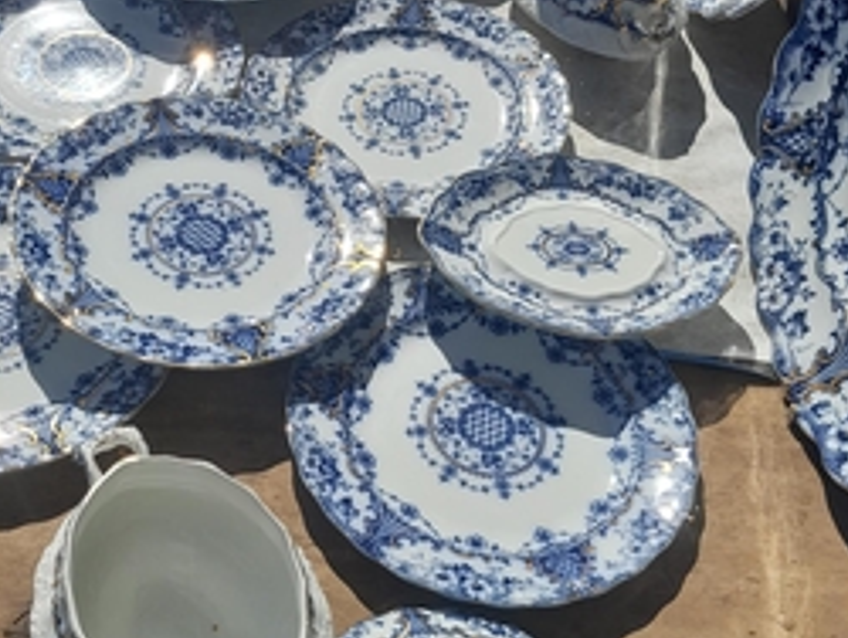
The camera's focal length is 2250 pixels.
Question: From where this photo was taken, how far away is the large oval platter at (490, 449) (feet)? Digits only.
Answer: 4.6

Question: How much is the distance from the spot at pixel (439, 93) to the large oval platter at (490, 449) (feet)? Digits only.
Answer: 1.1

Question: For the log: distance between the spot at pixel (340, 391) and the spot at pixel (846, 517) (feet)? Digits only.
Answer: 1.0

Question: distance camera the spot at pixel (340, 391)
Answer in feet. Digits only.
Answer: 4.6

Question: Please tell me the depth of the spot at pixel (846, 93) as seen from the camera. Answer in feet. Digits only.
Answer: 4.8

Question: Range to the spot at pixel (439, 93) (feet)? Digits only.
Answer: 5.3

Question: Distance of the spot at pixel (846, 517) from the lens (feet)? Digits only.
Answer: 4.5

